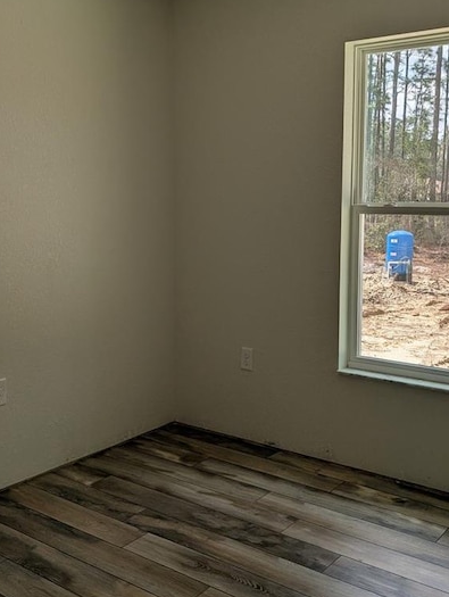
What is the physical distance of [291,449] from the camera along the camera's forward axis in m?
3.59

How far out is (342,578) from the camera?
7.97 feet

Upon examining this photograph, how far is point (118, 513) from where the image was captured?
2.93 meters

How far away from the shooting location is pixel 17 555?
102 inches

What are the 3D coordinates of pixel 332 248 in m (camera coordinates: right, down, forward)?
(0.55, -0.25, 3.32)

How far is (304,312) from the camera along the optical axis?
3.46m

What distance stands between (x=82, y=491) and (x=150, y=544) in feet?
1.95

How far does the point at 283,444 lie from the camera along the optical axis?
11.9 ft

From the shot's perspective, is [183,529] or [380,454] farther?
[380,454]

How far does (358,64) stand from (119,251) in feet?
5.20

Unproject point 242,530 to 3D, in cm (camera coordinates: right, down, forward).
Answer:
(8, 96, 278)

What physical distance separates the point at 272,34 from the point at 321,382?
182cm

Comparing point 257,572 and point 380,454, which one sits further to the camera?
point 380,454

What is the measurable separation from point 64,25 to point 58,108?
1.34ft

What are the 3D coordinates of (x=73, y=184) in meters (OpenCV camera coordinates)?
(-0.76, -0.57, 3.31)

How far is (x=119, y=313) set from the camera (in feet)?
12.0

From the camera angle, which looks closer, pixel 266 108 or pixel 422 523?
pixel 422 523

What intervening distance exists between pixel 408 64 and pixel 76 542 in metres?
2.56

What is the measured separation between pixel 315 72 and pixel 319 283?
3.49 feet

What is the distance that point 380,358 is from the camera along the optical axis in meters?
3.32

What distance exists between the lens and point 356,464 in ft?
11.0
